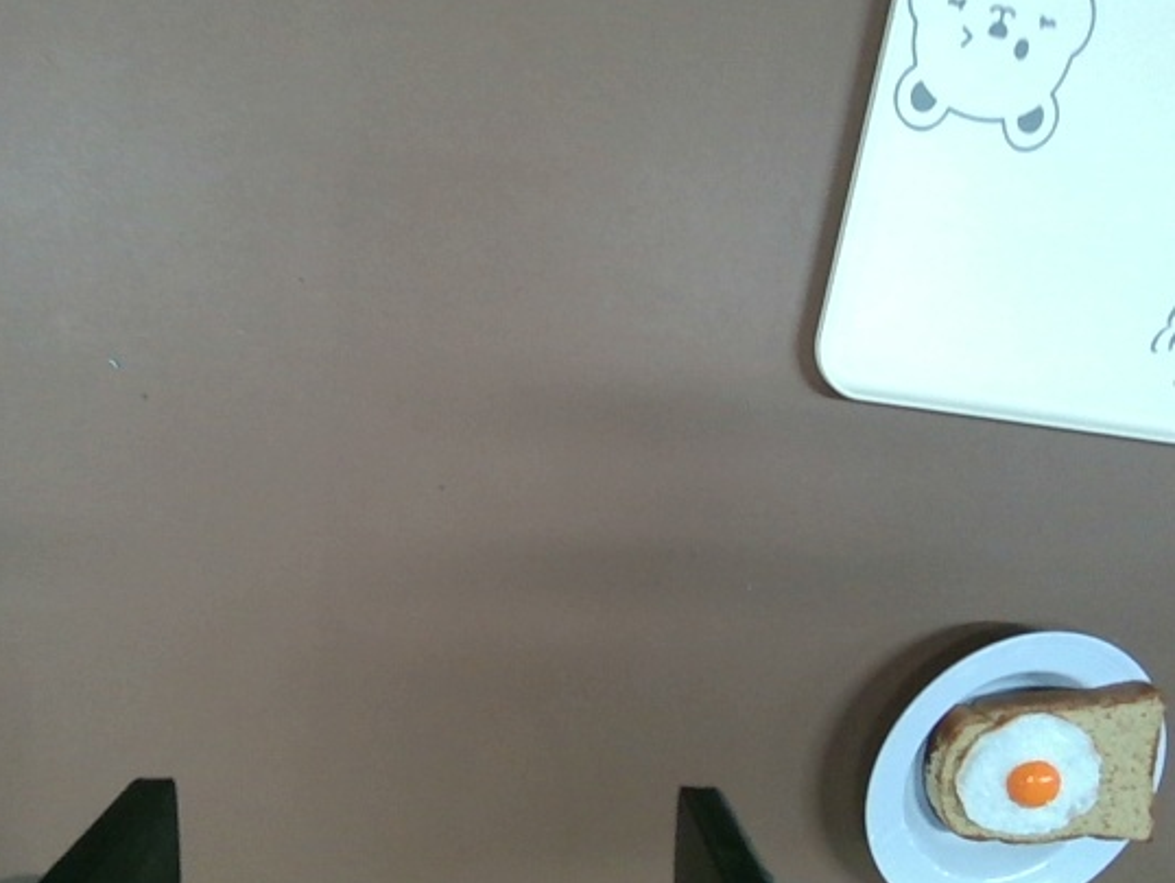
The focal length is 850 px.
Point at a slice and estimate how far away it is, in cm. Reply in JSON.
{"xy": [1119, 715], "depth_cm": 54.7}
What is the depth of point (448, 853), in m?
0.556
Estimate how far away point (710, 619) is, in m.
0.541
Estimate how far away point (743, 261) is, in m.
0.487
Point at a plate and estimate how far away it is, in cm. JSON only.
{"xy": [959, 879], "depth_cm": 58.9}
